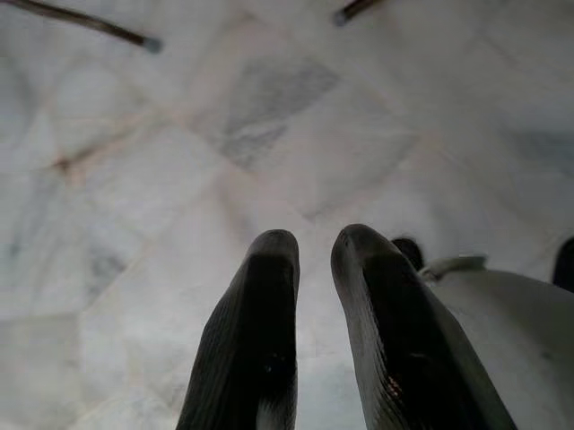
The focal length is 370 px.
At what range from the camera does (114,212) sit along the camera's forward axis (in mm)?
765

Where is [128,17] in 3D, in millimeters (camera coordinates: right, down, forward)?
(-349, -422, 778)

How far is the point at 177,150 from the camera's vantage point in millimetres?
735

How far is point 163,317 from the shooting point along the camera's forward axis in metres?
0.715

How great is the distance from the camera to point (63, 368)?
0.780 meters

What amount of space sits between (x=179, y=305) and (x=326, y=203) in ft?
1.142

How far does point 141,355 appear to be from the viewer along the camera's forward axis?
2.381 feet

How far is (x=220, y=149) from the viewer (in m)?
0.704

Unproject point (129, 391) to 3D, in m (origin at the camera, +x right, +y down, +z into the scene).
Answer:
(-0.327, 0.362, 0.732)

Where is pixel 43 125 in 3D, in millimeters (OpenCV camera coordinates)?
(-555, -196, 810)

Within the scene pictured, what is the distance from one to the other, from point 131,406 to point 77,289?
268 mm

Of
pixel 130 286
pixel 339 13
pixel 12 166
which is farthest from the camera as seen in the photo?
pixel 12 166

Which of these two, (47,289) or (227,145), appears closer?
(227,145)

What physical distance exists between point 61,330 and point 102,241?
22.0cm

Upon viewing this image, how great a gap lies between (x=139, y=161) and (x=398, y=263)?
0.775 metres

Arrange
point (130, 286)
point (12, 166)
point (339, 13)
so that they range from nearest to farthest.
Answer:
point (339, 13) < point (130, 286) < point (12, 166)

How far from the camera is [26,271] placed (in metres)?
0.810

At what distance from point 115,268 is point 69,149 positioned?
0.946ft

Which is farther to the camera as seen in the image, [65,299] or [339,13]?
[65,299]

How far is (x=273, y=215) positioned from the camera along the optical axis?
0.673 meters

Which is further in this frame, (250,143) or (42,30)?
(42,30)

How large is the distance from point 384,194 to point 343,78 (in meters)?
0.224

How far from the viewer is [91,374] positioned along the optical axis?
760 mm
